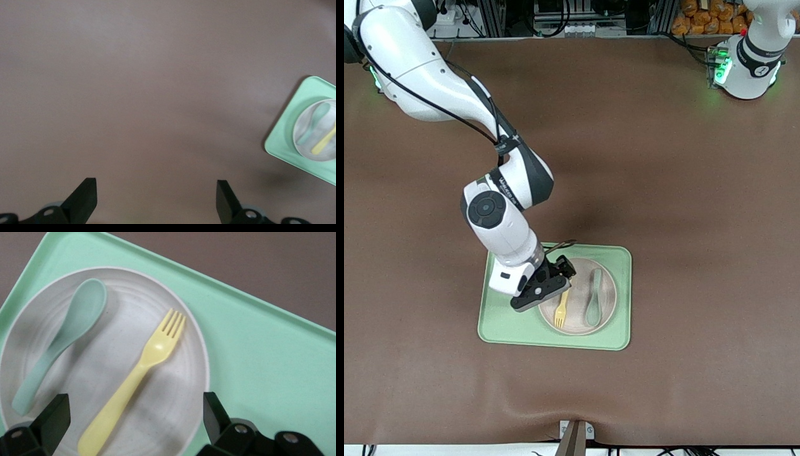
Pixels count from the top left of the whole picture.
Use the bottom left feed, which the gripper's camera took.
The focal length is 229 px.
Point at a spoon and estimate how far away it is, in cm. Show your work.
Pixel: (74, 326)
Edge pixels: (22, 415), (101, 280)
Apparent span = √((101 − 22)² + (415 − 280)²) = 156 px
True span ≈ 14.2 cm
Depth = focal length × true span / apparent span = 229 × 14.2 / 156 = 20.8 cm
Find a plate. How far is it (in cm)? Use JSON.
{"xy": [133, 316], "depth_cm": 23.7}
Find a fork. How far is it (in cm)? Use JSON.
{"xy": [150, 355], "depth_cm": 21.5}
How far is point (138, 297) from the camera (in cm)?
23.7
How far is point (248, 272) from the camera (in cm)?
23.4
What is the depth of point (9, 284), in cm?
27.1
